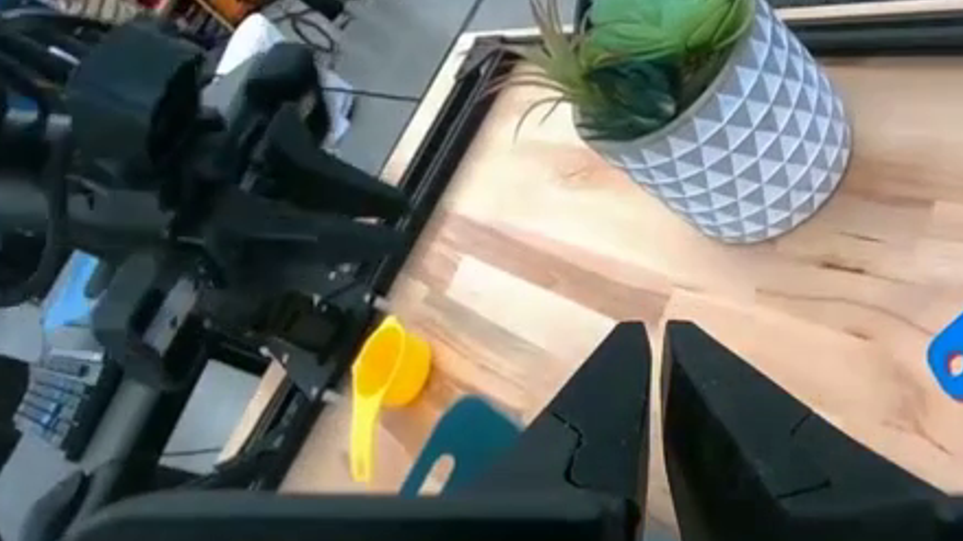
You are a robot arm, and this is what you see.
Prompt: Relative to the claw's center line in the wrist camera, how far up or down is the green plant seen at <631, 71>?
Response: 0.5 centimetres up

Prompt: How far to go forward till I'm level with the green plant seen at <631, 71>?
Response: 28.0 centimetres

